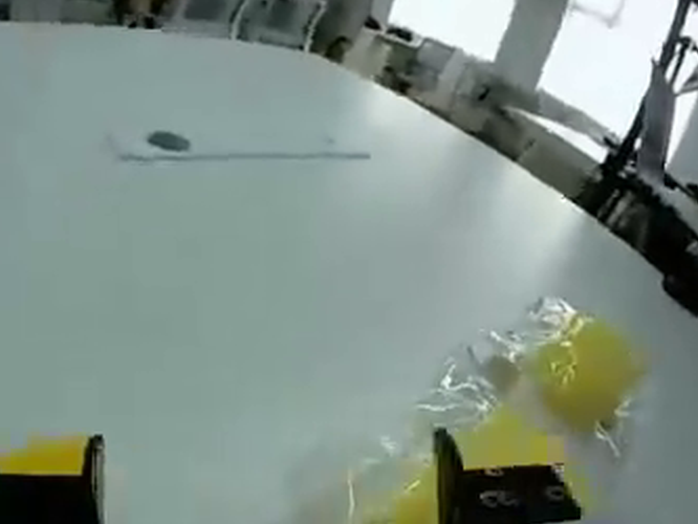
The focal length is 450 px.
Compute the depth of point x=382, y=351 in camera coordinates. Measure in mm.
I'd say 250mm.

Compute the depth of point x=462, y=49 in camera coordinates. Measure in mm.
I'd say 4812mm.

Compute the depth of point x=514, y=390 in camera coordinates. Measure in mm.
I'd say 263mm.

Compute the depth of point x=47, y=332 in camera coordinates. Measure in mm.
I'd say 166mm.

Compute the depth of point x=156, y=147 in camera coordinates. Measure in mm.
I'd say 344mm.

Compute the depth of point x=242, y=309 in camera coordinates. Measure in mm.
I'd say 234mm.

